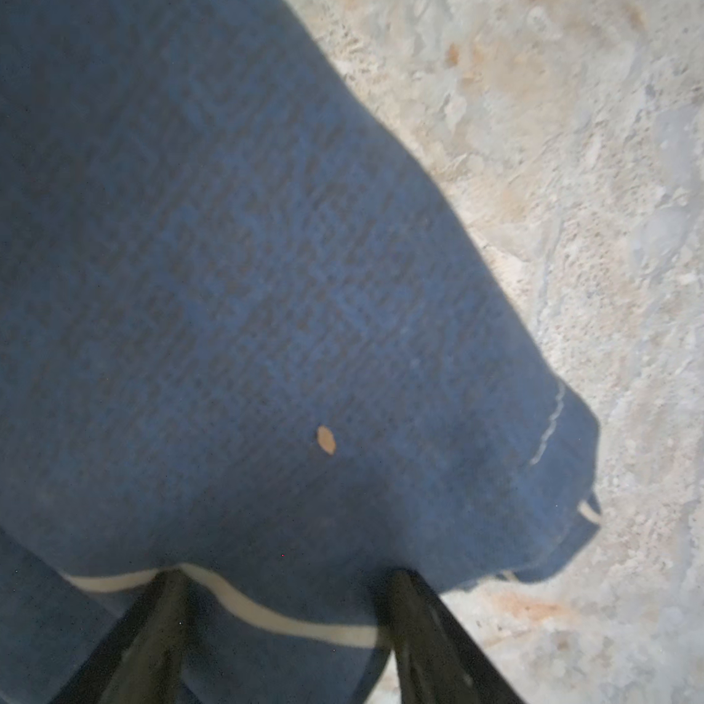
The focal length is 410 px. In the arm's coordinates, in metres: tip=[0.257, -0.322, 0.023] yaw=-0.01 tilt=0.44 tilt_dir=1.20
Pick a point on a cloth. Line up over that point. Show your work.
Cloth: at (70, 205)
Where the gripper would land: (291, 550)
Offset right in the picture ≈ -0.041 m
Offset up in the picture ≈ 0.074 m
Picture right, in the arm's axes = (cos(yaw), sin(yaw)) = (cos(-0.01), sin(-0.01)) = (1.000, -0.010)
Picture up, in the arm's axes = (-sin(yaw), cos(yaw)) = (0.010, 1.000)
Move = offset right × picture right + offset up × picture up = -0.041 × (1.000, -0.010) + 0.074 × (0.010, 1.000) = (-0.040, 0.074) m
Goal = tip + move = (0.257, -0.322) + (-0.040, 0.074) = (0.217, -0.248) m
Length of the move = √((-0.040)² + 0.074²) = 0.084 m
Lined up before moving (within 0.02 m)? 0.084 ≥ 0.02, so no
